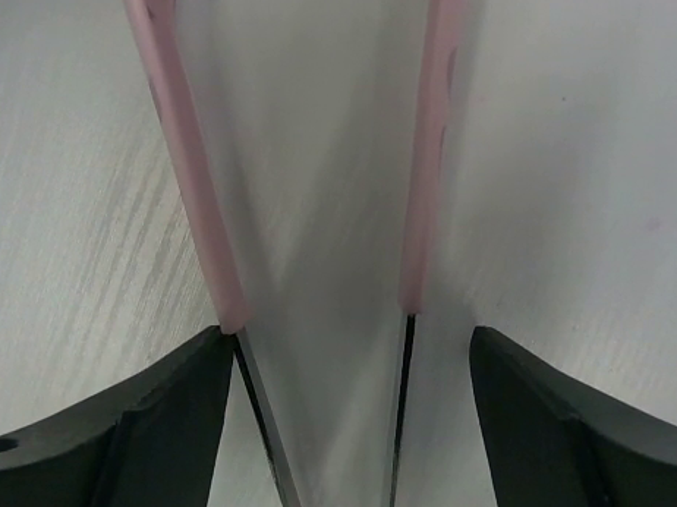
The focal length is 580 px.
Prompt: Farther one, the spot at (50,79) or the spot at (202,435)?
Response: the spot at (50,79)

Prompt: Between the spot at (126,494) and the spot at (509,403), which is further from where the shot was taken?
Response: the spot at (509,403)

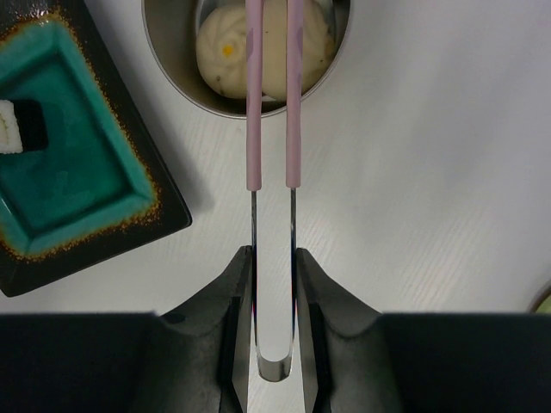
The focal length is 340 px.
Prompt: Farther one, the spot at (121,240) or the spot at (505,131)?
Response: the spot at (121,240)

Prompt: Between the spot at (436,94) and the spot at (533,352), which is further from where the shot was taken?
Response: the spot at (436,94)

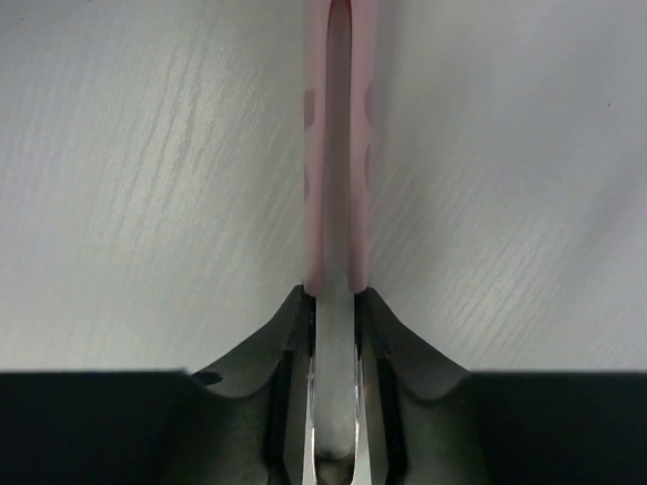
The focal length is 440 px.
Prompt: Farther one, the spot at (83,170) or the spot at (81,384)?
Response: the spot at (83,170)

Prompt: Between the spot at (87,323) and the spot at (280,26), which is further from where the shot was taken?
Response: the spot at (87,323)

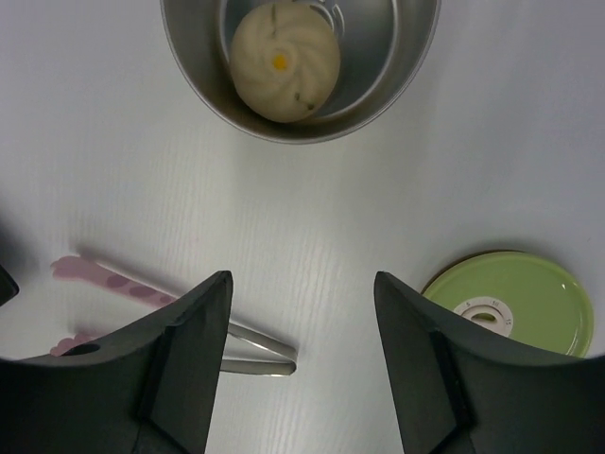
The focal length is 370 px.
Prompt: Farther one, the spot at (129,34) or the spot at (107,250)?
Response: the spot at (107,250)

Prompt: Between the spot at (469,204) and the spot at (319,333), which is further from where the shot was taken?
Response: the spot at (319,333)

